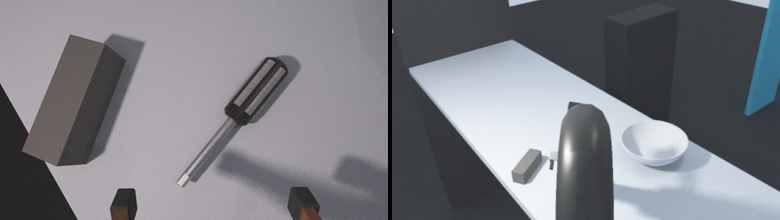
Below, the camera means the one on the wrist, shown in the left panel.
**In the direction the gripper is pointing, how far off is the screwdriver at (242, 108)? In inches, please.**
2.4 inches

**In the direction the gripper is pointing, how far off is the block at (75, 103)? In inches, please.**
2.9 inches

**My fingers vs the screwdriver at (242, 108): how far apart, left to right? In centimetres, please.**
2.6 centimetres to the right

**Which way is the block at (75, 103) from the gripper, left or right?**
left

